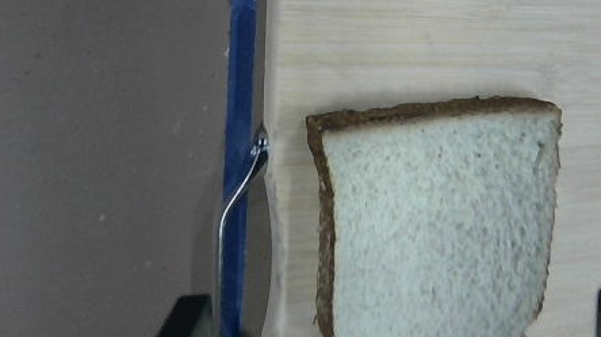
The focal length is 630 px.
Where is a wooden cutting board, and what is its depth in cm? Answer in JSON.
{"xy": [355, 41], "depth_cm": 24.2}
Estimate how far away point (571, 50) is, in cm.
27.6
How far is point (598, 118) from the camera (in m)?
0.287
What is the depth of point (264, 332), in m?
0.259
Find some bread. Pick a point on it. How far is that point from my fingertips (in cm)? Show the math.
Where the fingertips would meet: pixel (399, 305), depth ≈ 16.0 cm
Bread: pixel (439, 190), depth ≈ 25.2 cm
Ahead = object depth - fingertip depth = 25.2 - 16.0 = 9.2 cm
Right of the fingertips ≈ 2.3 cm
Down from the fingertips ≈ -1.3 cm
Total distance = √(ahead² + right² + down²) = √(9.2² + 2.3² + (-1.3)²) = 9.6 cm
